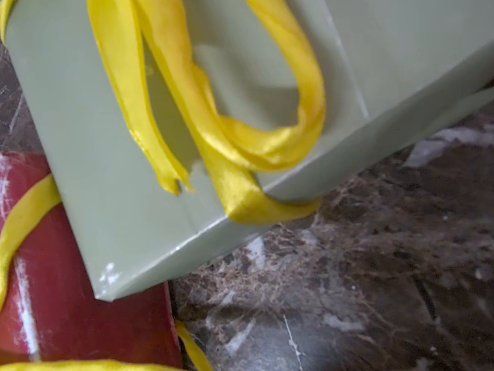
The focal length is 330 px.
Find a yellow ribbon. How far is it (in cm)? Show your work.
Position in the image: (133, 2)
Opposite edges: (120, 107), (305, 34)
Size in the image = √((305 − 120)² + (107 − 34)²) = 199 px
Real size ≈ 4.8 cm
Depth = focal length × real size ÷ size in the image = 330 × 4.8 ÷ 199 = 8.0 cm
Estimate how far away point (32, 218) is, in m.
0.12
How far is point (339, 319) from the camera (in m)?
0.14
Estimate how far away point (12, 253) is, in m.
0.11
